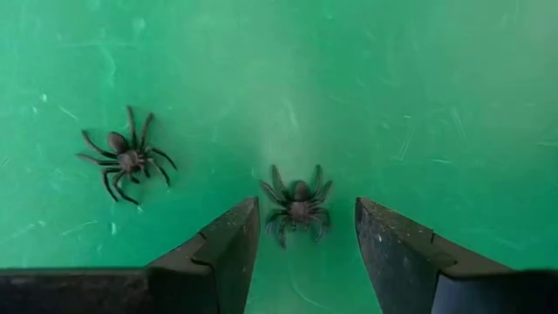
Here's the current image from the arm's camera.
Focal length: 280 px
Q: Find the offset of the small black spider located at <297, 210> from the fingertip point, expressed in the gripper frame. In cm, please.
A: 0.4cm to the left / 0.1cm down / 0.1cm forward
